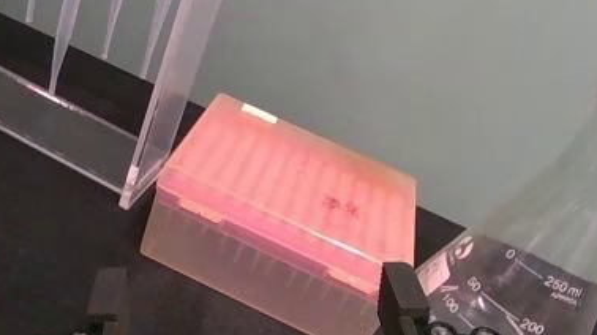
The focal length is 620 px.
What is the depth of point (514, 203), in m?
0.26
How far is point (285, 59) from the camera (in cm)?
71.9
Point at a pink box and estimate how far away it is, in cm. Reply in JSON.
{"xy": [288, 220], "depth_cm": 26.0}
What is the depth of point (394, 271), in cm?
15.7
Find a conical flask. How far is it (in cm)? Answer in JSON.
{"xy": [526, 274], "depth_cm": 24.2}
